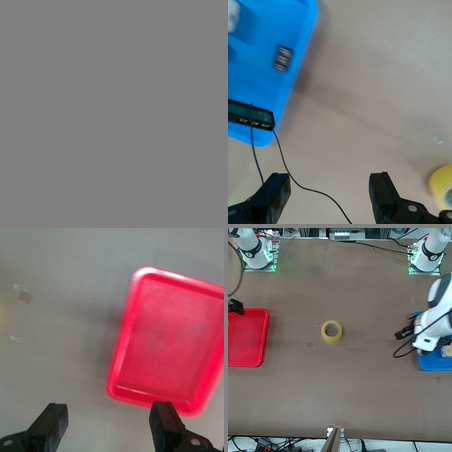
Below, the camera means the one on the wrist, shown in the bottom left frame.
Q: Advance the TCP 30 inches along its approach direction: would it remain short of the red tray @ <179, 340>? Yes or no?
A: no
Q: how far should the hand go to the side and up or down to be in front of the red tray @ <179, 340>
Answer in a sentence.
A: In its own frame, the gripper should go toward the red tray @ <179, 340> by 6.1 inches to the right and 1.5 inches up.
